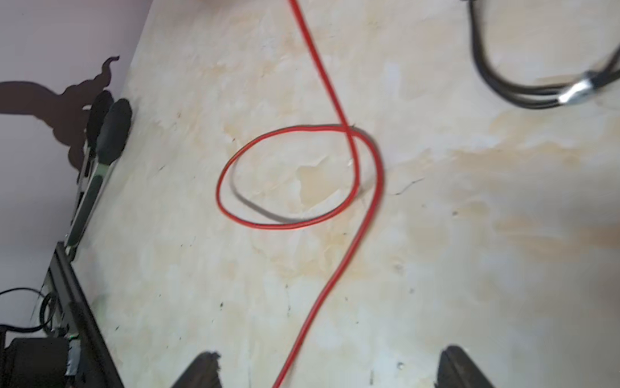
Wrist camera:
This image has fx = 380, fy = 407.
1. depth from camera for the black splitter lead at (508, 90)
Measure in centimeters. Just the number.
16.0
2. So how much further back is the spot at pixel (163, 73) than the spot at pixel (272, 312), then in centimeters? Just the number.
26.6
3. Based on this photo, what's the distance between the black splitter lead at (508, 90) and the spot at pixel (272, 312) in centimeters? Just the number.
17.9
